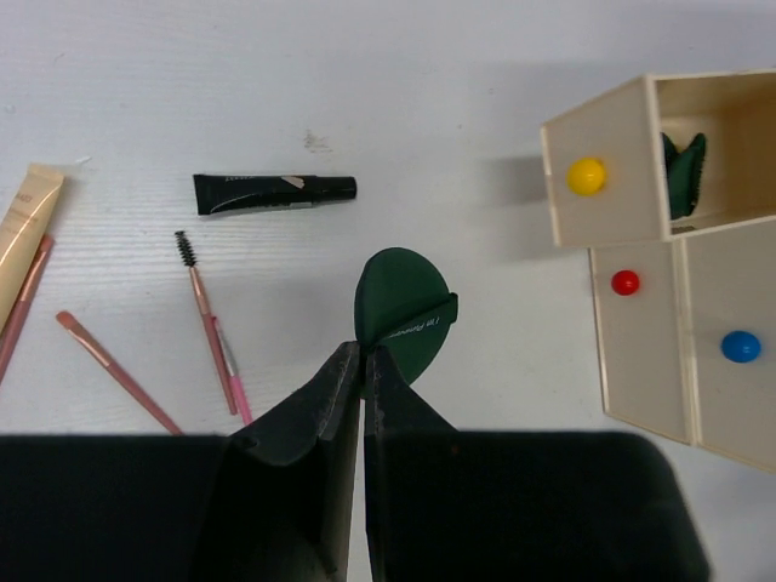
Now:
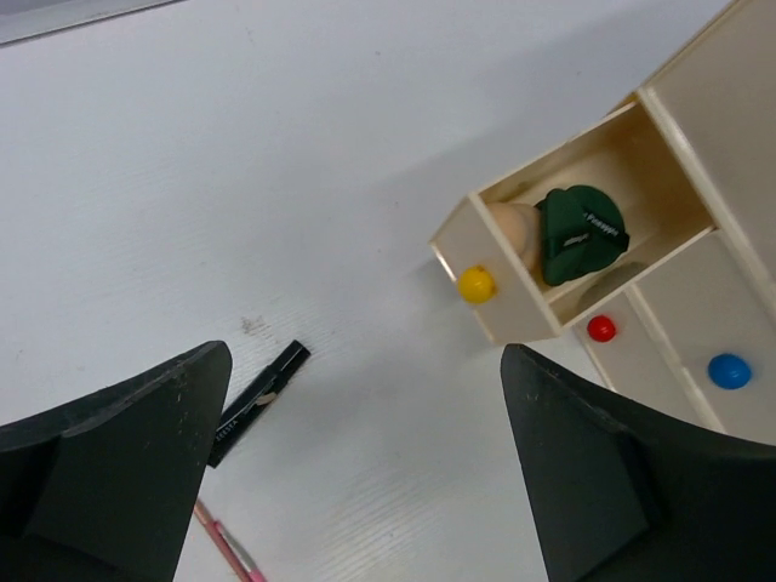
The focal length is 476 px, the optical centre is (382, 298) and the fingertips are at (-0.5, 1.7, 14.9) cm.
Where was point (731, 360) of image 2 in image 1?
[749, 338]
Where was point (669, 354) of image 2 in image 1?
[685, 321]
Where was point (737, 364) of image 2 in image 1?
[753, 342]
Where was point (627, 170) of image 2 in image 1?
[725, 145]
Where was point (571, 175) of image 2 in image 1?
[684, 126]
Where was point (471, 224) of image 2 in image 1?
[619, 111]
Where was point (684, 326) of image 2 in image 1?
[715, 299]
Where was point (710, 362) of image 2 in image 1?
[727, 334]
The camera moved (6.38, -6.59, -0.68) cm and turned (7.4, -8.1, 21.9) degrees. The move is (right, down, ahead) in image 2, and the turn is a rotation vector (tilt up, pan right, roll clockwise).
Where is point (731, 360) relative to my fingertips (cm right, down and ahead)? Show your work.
In image 1: (749, 338)
Lens distortion: small
Without the rotation = (749, 338) rotated by (-7.4, 8.1, -21.9) degrees = (867, 235)
Disparity in x = 867 - 731 = 136 px
Pixels from centre = 867 - 382 = 485 px
Depth = (focal length × move right - pixels from centre × move ahead) / disparity = (476 × 6.38 - 485 × (-0.68)) / 136 = (3036.88 - (-329.8)) / 136 = 3366.68 / 136 = 24.8 cm
Right of the camera ≈ 18.5 cm
Down from the camera ≈ 3.3 cm
Offset = (right, down, depth) - fingertips = (18.5, 3.3, 24.8) - (-0.5, 1.7, 14.9) = (19.0, 1.6, 9.9) cm
Between the fingers? no
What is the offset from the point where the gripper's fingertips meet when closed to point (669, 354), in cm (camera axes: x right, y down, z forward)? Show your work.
In image 1: (685, 321)
Lens distortion: small
Without the rotation = (685, 321) rotated by (-7.4, 8.1, -21.9) degrees = (784, 246)
Disparity in x = 784 - 669 = 115 px
Pixels from centre = 784 - 382 = 402 px
Depth = (focal length × move right - pixels from centre × move ahead) / disparity = (476 × 6.38 - 402 × (-0.68)) / 115 = (3036.88 - (-273.36)) / 115 = 3310.24 / 115 = 28.8 cm
Right of the camera ≈ 17.6 cm
Down from the camera ≈ 3.4 cm
Offset = (right, down, depth) - fingertips = (17.6, 3.4, 28.8) - (-0.5, 1.7, 14.9) = (18.1, 1.7, 13.9) cm
Between the fingers? no
